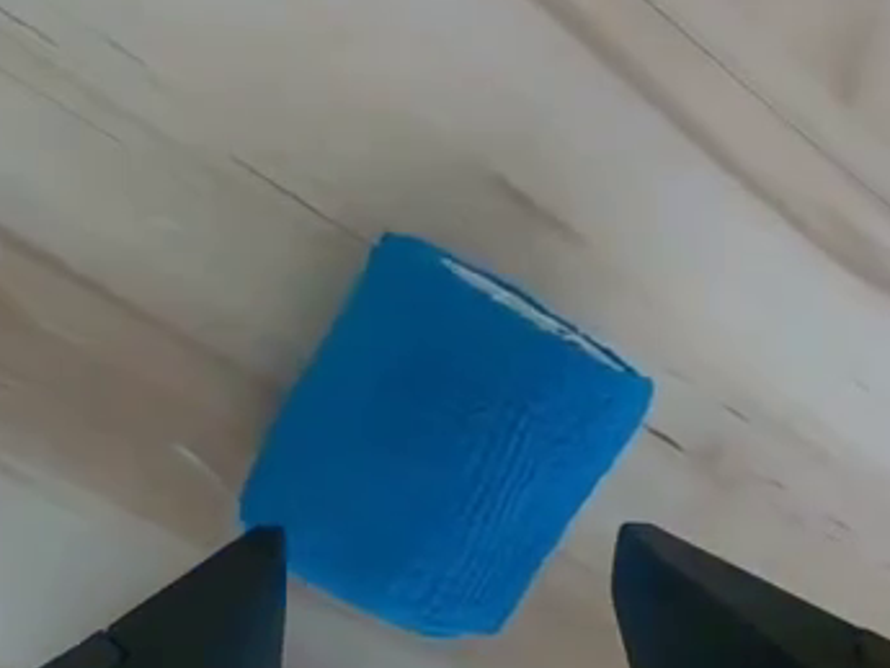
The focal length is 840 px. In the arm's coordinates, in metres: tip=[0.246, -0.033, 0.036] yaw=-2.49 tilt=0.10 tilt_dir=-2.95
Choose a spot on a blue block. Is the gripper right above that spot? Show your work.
Blue block: pixel (447, 434)
Going straight down, the gripper lands at: (432, 489)
Gap right in the image ≈ 0.002 m
Gap up in the image ≈ 0.007 m
Image right, in the arm's axes = (cos(yaw), sin(yaw)) = (cos(-2.49), sin(-2.49)) = (-0.795, -0.606)
Image up, in the arm's axes = (-sin(yaw), cos(yaw)) = (0.606, -0.795)
Move = gap right × image right + gap up × image up = 0.002 × (-0.795, -0.606) + 0.007 × (0.606, -0.795) = (0.003, -0.007) m
Goal = tip + move = (0.246, -0.033) + (0.003, -0.007) = (0.249, -0.040) m
Length of the move = √(0.003² + (-0.007)²) = 0.008 m
Lined up (within 0.02 m)? 0.008 < 0.02, so yes
